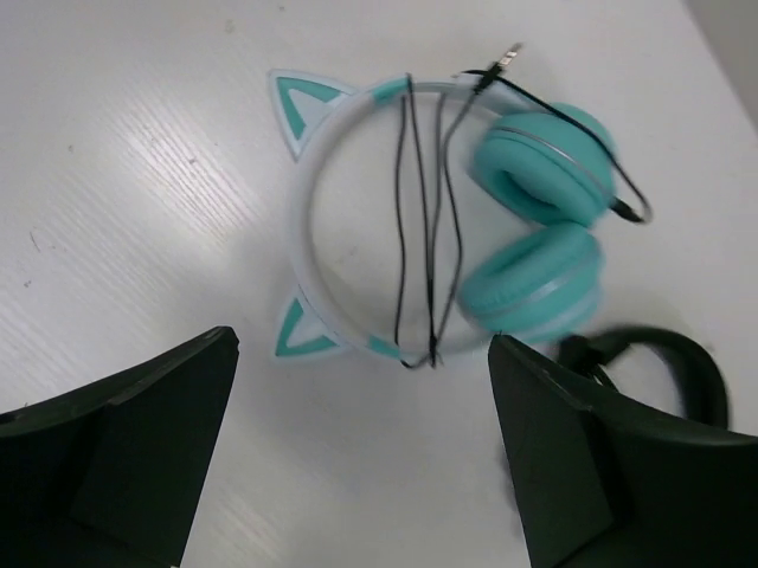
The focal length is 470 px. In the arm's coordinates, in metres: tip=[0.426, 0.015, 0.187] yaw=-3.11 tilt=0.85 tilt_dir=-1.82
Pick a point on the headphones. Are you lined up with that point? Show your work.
Headphones: at (306, 226)
Spot straight below the gripper: (301, 300)
Gap right in the picture ≈ 0.006 m
Gap up in the picture ≈ 0.045 m
Picture right, in the arm's axes = (cos(yaw), sin(yaw)) = (cos(-3.11), sin(-3.11)) = (-1.000, -0.032)
Picture up, in the arm's axes = (-sin(yaw), cos(yaw)) = (0.032, -1.000)
Move = gap right × picture right + gap up × picture up = 0.006 × (-1.000, -0.032) + 0.045 × (0.032, -1.000) = (-0.005, -0.045) m
Target = tip + move = (0.426, 0.015) + (-0.005, -0.045) = (0.421, -0.030) m
Length of the move = √((-0.005)² + (-0.045)²) = 0.045 m
Lined up (within 0.02 m)? 0.045 ≥ 0.02, so no
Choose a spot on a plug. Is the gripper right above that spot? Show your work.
Plug: at (509, 56)
Spot straight below the gripper: (301, 300)
Gap right in the picture ≈ 0.137 m
Gap up in the picture ≈ 0.159 m
Picture right, in the arm's axes = (cos(yaw), sin(yaw)) = (cos(-3.11), sin(-3.11)) = (-1.000, -0.032)
Picture up, in the arm's axes = (-sin(yaw), cos(yaw)) = (0.032, -1.000)
Move = gap right × picture right + gap up × picture up = 0.137 × (-1.000, -0.032) + 0.159 × (0.032, -1.000) = (-0.132, -0.163) m
Target = tip + move = (0.426, 0.015) + (-0.132, -0.163) = (0.294, -0.148) m
Length of the move = √((-0.132)² + (-0.163)²) = 0.210 m
Lined up (within 0.02 m)? 0.210 ≥ 0.02, so no
